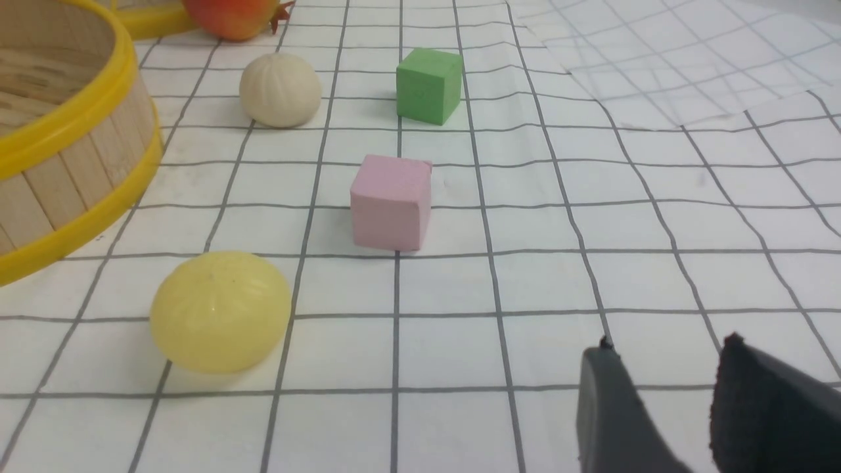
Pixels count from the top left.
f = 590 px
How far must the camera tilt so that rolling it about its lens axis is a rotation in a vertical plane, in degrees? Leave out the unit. 42
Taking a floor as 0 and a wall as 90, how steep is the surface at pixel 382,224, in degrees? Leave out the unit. 88
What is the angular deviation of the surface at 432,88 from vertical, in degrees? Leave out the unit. 0
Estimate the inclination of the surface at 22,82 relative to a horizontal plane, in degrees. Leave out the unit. 2
